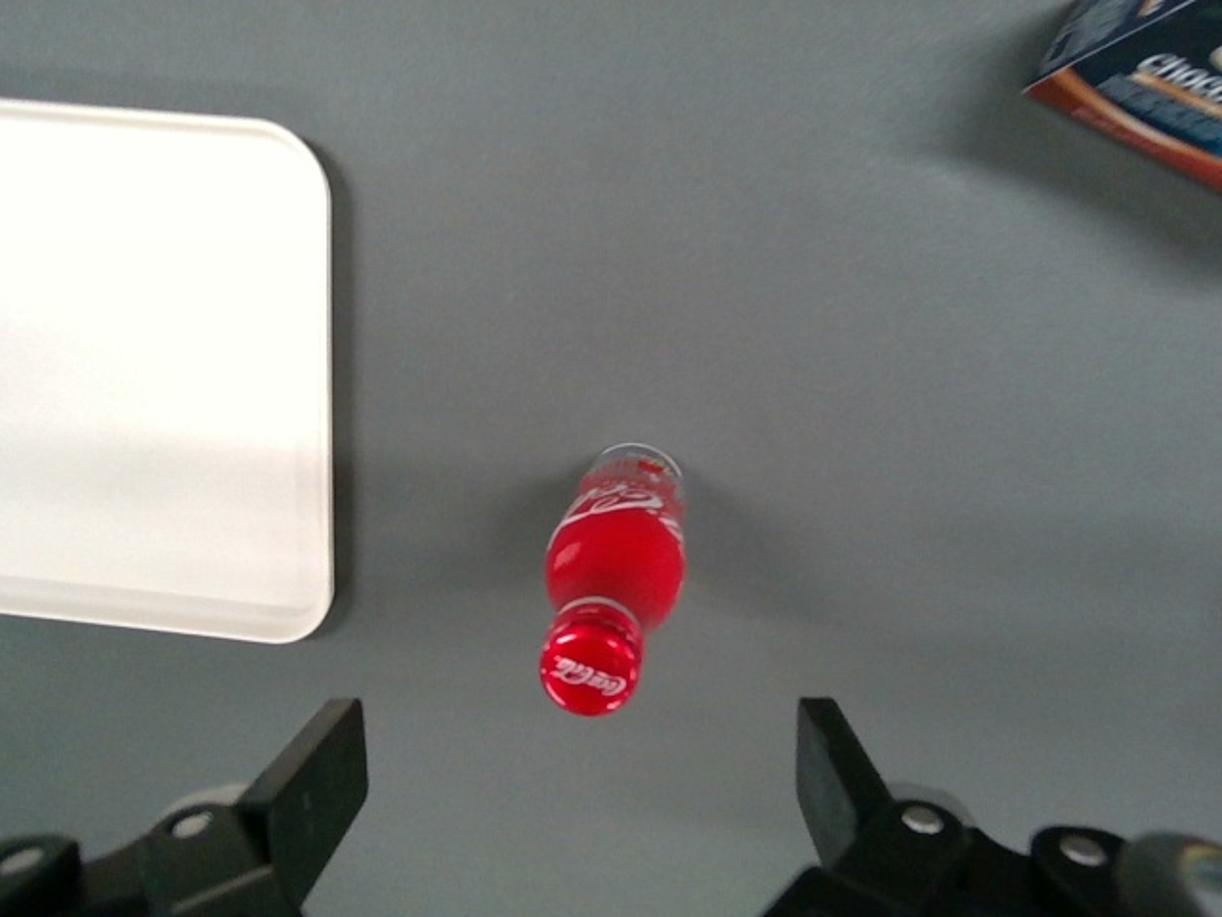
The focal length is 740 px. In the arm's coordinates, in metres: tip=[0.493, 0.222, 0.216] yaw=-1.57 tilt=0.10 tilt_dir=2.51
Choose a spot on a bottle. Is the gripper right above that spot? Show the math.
Bottle: pixel (613, 568)
Where the gripper would land: (599, 601)
Gap right in the image ≈ 0.002 m
Gap up in the image ≈ -0.001 m
Image right, in the arm's axes = (cos(yaw), sin(yaw)) = (cos(-1.57), sin(-1.57)) = (0.001, -1.000)
Image up, in the arm's axes = (-sin(yaw), cos(yaw)) = (1.000, 0.001)
Move = gap right * image right + gap up * image up = 0.002 * (0.001, -1.000) + (-0.001) * (1.000, 0.001) = (-0.001, -0.002) m
Target = tip + move = (0.493, 0.222) + (-0.001, -0.002) = (0.492, 0.220) m
Distance to move = sqrt((-0.001)^2 + (-0.002)^2) = 0.002 m
Lined up (within 0.02 m)? 0.002 < 0.02, so yes
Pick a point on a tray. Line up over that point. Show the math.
Tray: pixel (167, 237)
Where the gripper would land: (599, 601)
Gap right in the image ≈ -0.230 m
Gap up in the image ≈ 0.123 m
Image right, in the arm's axes = (cos(yaw), sin(yaw)) = (cos(-1.57), sin(-1.57)) = (0.001, -1.000)
Image up, in the arm's axes = (-sin(yaw), cos(yaw)) = (1.000, 0.001)
Move = gap right * image right + gap up * image up = -0.230 * (0.001, -1.000) + 0.123 * (1.000, 0.001) = (0.123, 0.230) m
Target = tip + move = (0.493, 0.222) + (0.123, 0.230) = (0.616, 0.452) m
Distance to move = sqrt(0.123^2 + 0.230^2) = 0.261 m
Already lined up (within 0.02 m)? 0.261 >= 0.02, so no
